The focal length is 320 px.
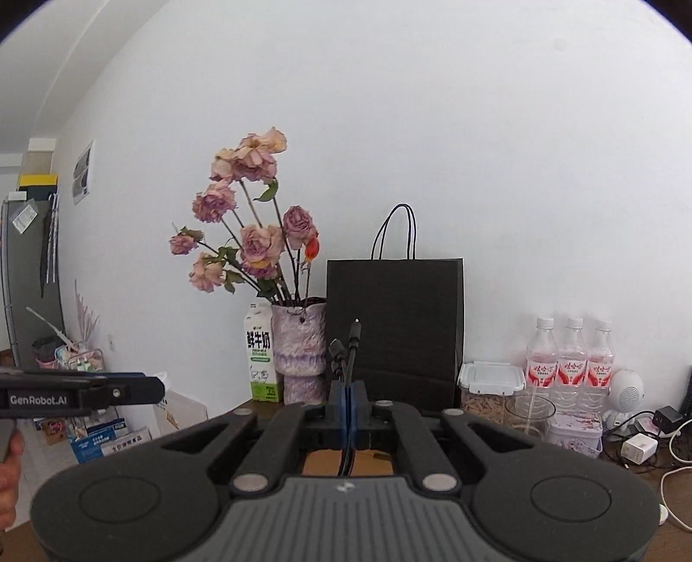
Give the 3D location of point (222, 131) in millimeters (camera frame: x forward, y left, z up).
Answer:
(803, 376, 543)

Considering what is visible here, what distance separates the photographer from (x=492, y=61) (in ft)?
1.53

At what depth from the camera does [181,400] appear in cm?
108.8

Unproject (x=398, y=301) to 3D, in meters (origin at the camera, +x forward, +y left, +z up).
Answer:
(0.545, -0.087, 0.019)

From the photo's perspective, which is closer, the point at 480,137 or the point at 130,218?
the point at 480,137

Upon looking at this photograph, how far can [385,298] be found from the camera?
558mm

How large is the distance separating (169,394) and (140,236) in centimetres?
64.2

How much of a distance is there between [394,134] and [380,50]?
0.24 metres

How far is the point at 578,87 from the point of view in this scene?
39.8cm

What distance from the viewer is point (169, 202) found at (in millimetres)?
948

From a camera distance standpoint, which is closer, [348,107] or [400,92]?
[400,92]

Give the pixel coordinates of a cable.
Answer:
(349, 363)

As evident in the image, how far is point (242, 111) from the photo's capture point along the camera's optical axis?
0.76m

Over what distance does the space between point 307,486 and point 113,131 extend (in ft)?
6.20

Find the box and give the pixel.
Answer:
(322,463)

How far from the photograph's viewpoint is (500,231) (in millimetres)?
543

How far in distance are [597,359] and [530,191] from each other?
0.34 metres

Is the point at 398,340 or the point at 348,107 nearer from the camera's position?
the point at 398,340

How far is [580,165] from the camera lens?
0.44 metres
